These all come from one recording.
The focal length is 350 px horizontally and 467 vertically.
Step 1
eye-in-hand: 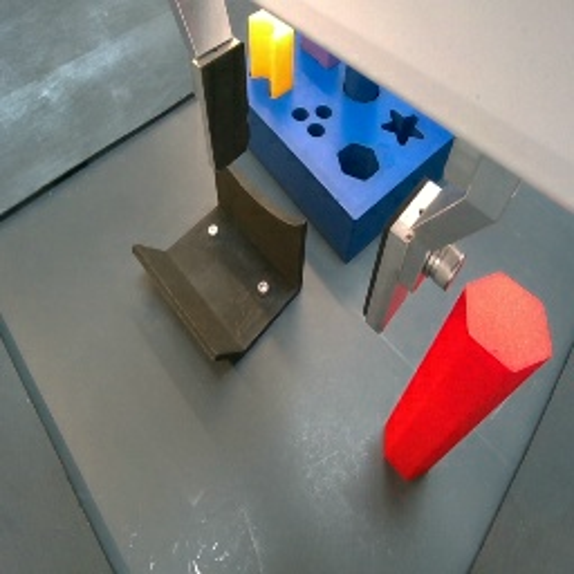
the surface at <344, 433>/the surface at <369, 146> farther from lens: surface at <369, 146>
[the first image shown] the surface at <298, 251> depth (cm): 30.4
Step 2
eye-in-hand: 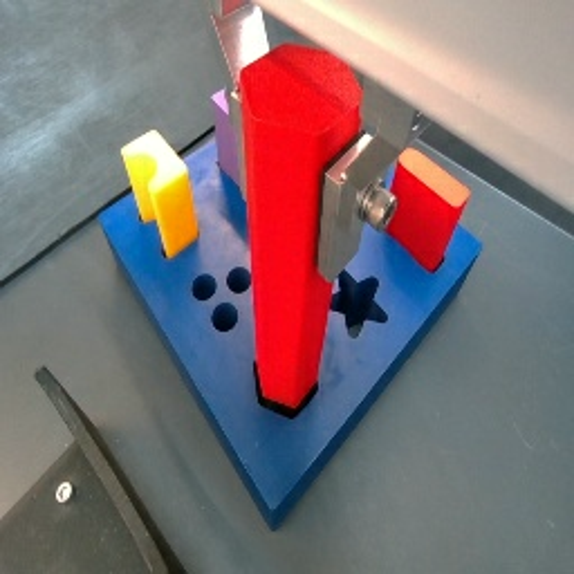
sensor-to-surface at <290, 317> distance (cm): 16.1
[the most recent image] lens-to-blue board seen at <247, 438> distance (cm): 20.9
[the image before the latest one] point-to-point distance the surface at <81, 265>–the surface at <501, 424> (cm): 40.5
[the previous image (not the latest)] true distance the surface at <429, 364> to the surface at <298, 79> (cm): 31.3
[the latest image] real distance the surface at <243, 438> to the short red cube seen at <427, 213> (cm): 17.1
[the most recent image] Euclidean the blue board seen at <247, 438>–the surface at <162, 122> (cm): 30.1
